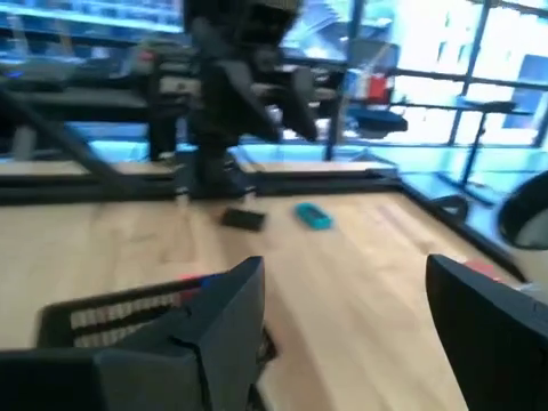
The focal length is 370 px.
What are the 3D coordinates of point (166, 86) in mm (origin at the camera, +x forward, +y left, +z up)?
(309, 86, 96)

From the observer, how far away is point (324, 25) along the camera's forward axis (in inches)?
134.02

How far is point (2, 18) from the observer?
9.324 ft

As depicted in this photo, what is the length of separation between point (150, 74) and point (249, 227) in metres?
0.28

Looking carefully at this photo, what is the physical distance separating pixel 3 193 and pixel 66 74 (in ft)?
1.95

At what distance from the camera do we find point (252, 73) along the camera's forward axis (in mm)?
332

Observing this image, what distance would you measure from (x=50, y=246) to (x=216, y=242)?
0.19 meters

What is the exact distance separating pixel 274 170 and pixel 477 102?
98.36 inches

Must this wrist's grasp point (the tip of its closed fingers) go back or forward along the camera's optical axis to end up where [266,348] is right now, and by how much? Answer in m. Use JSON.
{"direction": "forward", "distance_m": 0.167}

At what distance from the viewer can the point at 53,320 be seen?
29.6 cm

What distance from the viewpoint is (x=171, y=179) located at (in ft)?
2.09

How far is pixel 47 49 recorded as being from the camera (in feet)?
9.70

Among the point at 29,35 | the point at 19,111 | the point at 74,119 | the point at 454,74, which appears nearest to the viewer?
the point at 19,111

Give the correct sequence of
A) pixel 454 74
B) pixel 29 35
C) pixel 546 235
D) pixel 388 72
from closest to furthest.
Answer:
pixel 546 235 → pixel 388 72 → pixel 29 35 → pixel 454 74

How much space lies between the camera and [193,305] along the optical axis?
7.5cm

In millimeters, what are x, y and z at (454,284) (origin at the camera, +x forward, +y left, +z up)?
(83, -43, -19)

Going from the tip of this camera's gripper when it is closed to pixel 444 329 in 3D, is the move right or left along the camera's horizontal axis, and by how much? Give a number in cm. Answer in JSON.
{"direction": "right", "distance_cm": 2.0}

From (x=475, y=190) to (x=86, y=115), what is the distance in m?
3.17

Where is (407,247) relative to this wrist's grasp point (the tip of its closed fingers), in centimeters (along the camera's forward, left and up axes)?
(41.8, -17.2, -4.3)

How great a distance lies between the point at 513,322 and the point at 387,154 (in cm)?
392.4

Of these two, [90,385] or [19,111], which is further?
[19,111]

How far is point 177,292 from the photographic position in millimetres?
335

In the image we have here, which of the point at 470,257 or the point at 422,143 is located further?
the point at 422,143

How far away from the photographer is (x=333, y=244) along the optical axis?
1.700 feet

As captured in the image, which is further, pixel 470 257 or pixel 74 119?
pixel 74 119

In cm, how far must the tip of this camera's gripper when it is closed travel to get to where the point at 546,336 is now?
5.6

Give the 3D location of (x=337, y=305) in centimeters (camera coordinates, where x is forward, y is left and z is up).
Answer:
(40.1, -7.0, -11.0)
